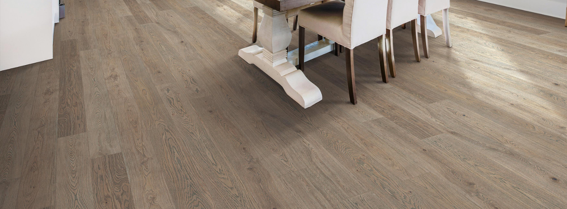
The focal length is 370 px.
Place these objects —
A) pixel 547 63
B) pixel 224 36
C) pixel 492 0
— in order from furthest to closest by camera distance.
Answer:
pixel 492 0 → pixel 224 36 → pixel 547 63

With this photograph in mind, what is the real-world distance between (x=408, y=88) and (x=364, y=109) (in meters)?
0.42

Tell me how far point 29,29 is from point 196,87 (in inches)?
57.1

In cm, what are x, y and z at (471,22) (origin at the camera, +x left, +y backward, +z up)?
(-182, -355, 80)

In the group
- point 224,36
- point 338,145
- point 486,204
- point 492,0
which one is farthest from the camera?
point 492,0

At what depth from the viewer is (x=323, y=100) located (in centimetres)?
228

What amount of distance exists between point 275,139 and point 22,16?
222cm

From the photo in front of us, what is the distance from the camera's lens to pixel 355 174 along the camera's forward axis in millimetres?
1678

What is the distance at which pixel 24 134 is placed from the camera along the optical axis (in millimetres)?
1959

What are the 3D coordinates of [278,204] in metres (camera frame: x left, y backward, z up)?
(0.02, -1.52, -0.42)

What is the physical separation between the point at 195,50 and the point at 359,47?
1.34m

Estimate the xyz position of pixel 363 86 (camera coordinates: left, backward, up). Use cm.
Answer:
(-53, -242, 12)

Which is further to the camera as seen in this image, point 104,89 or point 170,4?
point 170,4

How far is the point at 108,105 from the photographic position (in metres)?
2.23

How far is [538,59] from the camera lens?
2732 mm

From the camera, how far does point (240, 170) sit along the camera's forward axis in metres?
1.71

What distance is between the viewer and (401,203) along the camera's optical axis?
1.51 metres

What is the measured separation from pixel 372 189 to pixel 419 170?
269mm

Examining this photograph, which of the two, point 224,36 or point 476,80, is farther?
point 224,36

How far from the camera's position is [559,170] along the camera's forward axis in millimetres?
1671

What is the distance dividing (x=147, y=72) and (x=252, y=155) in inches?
49.5

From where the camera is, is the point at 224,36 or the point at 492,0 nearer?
the point at 224,36

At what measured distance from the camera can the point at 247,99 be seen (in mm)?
2293
